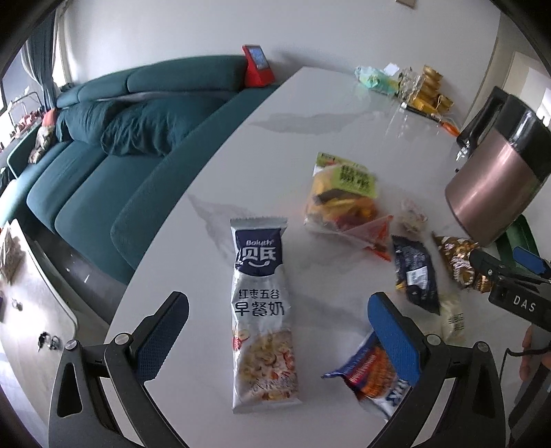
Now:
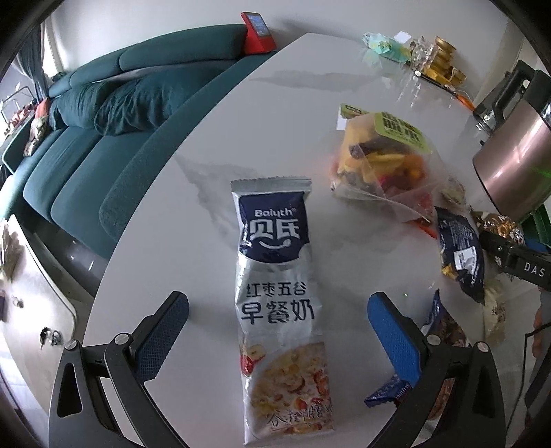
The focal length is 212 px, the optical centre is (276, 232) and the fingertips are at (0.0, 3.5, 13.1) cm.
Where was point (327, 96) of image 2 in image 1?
[311, 141]
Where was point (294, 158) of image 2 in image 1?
[278, 200]
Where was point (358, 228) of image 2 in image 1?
[323, 253]
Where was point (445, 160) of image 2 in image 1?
[416, 193]
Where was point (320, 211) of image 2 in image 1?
[294, 241]
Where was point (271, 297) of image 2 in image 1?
[255, 299]
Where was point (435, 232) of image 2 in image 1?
[390, 256]
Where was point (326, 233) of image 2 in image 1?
[298, 256]
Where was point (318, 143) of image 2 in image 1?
[298, 187]
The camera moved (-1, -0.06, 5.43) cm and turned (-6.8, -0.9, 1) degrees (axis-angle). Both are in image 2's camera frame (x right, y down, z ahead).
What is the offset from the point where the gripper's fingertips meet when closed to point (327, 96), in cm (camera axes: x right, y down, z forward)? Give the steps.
Same point in image 1: (311, 141)
Lens distortion: too large to triangulate
Estimated depth ≈ 22.5 cm
Right of the camera ≈ 6.5 cm
Down from the camera ≈ -17.3 cm
From the fingertips = (right, down, depth) - fingertips = (6.5, -17.3, 22.5) - (0.0, 3.5, 13.1) = (6.5, -20.8, 9.4) cm
If I closed now, would that point be between the fingertips? no
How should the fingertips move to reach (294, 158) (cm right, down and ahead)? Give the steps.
Same point in image 1: (278, 200)
Lens distortion: too large to triangulate
Estimated depth ≈ 16.5 cm
Right of the camera ≈ 1.4 cm
Down from the camera ≈ -6.0 cm
From the fingertips = (right, down, depth) - fingertips = (1.4, -6.0, 16.5) - (0.0, 3.5, 13.1) = (1.4, -9.5, 3.4) cm
If I closed now, would that point be between the fingertips? no
